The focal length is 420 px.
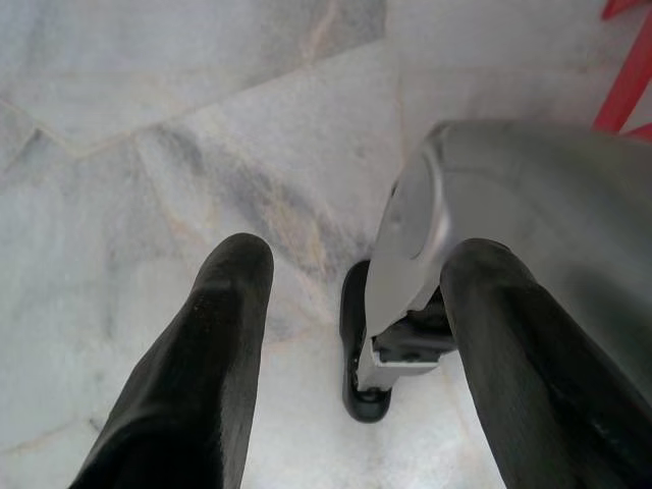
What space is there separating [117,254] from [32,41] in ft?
1.02

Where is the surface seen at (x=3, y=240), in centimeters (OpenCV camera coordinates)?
(-44.3, -0.8, 55.6)

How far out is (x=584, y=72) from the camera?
0.56 metres

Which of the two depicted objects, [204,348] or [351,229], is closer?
[204,348]

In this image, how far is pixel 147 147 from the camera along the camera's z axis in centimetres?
55.7

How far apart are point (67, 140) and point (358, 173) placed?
396 millimetres

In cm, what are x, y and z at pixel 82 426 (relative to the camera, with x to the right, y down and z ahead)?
(-33.2, 24.0, 55.0)

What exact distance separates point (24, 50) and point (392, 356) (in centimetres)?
62.3

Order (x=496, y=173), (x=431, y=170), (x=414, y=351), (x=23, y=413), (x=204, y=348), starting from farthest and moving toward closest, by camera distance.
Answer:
(x=23, y=413) → (x=414, y=351) → (x=431, y=170) → (x=496, y=173) → (x=204, y=348)

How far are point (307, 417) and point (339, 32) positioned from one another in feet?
1.71

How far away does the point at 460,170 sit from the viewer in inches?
7.63

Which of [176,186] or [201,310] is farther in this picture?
[176,186]

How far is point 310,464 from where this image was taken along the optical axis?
0.56 metres

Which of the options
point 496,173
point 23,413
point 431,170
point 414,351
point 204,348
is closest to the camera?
point 204,348

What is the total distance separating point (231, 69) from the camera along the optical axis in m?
0.56

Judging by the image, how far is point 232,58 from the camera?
21.87 inches

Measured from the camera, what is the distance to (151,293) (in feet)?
1.82

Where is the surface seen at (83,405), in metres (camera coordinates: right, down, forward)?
(-0.331, 0.213, 0.551)

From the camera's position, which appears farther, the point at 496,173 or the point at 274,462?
the point at 274,462

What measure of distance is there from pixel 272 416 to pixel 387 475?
6.87 inches

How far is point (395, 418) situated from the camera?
1.832 feet

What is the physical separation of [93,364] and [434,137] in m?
0.55

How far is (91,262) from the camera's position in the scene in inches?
21.89
